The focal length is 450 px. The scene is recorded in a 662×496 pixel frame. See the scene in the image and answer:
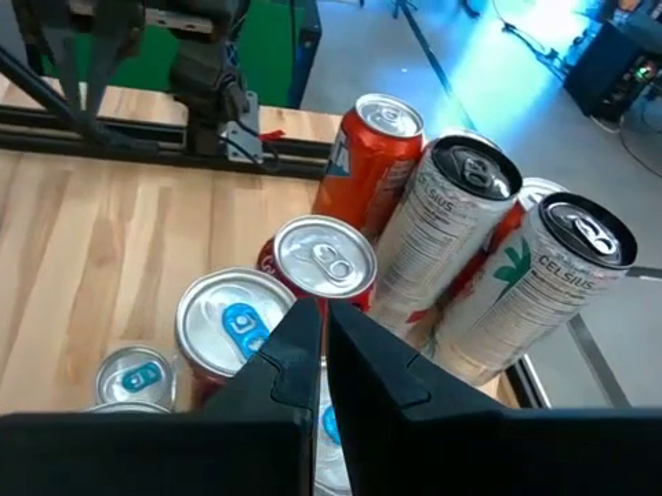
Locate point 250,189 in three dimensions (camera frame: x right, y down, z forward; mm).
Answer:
(-117, -84, 638)

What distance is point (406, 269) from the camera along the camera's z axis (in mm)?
293

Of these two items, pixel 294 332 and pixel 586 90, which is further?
pixel 586 90

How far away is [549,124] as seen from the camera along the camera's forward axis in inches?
115.84

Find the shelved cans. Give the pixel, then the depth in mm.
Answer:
(403, 262), 291 mm

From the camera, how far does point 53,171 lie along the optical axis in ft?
1.837

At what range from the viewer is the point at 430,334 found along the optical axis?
341 mm

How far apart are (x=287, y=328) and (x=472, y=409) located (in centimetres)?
3.8

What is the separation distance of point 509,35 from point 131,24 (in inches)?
168.73

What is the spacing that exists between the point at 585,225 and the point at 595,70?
3.472 metres

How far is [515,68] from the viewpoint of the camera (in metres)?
3.419

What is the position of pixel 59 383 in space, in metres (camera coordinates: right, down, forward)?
(-0.254, 0.128, 0.397)

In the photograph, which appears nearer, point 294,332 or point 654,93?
point 294,332

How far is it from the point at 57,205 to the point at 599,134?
329.2 centimetres

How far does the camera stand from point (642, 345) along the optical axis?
1858mm

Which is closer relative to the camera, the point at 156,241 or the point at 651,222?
the point at 156,241

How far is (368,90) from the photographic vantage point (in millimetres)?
2680

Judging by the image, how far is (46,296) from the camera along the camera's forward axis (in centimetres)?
44.7
